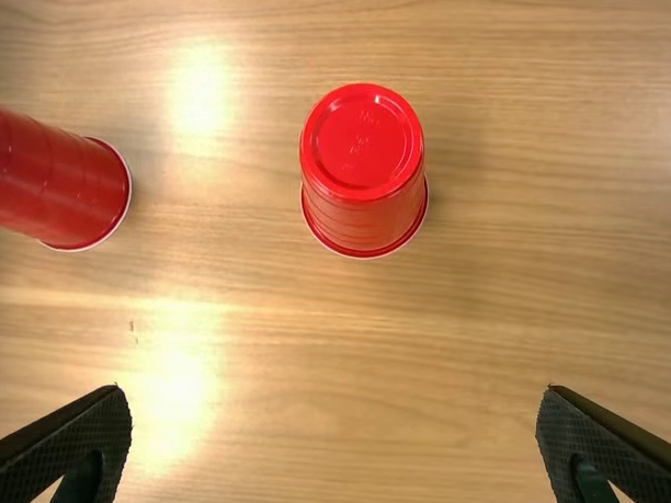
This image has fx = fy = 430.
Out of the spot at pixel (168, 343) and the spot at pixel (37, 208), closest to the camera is the spot at pixel (37, 208).
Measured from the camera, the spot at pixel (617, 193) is 0.312 m away.
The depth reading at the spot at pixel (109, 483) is 0.087 m.
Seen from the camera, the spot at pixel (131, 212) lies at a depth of 0.340 m.
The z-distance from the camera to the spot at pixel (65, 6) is 0.366 m.
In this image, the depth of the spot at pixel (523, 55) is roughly 0.329 m.
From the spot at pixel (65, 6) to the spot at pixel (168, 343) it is 0.307 m.
